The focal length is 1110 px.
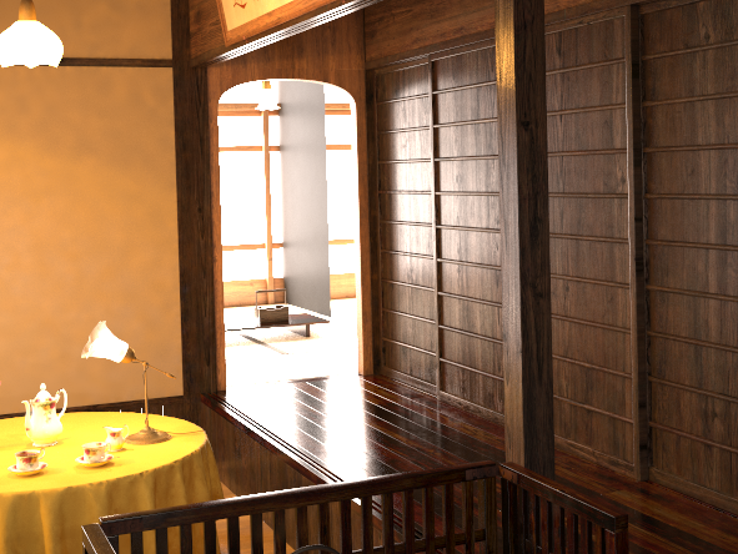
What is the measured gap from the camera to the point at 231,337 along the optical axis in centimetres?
921

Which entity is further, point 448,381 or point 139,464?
point 448,381

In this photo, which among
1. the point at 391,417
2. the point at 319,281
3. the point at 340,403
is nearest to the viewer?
the point at 391,417

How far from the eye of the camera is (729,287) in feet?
13.8

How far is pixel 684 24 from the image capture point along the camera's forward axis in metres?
4.31

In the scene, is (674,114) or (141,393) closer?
(674,114)

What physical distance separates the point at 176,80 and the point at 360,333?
2.02 m

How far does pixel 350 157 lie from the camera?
16324 mm

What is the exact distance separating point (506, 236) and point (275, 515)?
1.04 metres

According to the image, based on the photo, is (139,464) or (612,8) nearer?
(139,464)

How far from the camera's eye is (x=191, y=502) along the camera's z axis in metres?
4.39

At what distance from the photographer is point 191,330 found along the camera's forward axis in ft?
22.4

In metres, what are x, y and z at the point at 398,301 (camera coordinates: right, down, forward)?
(0.19, 0.15, 7.05)

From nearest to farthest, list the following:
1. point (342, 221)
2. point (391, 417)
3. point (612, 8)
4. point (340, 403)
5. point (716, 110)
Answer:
point (716, 110) → point (612, 8) → point (391, 417) → point (340, 403) → point (342, 221)

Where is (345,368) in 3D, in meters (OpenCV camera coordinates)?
(-0.16, 0.62, 7.60)

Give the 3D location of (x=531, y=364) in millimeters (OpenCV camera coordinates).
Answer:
(474, 256, 3253)

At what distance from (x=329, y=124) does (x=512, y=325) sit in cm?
1315

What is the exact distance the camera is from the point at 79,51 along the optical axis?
6443 mm

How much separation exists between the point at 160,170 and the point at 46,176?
26.1 inches

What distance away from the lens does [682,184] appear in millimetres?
4400

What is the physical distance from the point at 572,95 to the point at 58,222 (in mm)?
3162

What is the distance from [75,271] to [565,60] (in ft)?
10.4

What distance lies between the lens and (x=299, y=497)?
2.95 metres
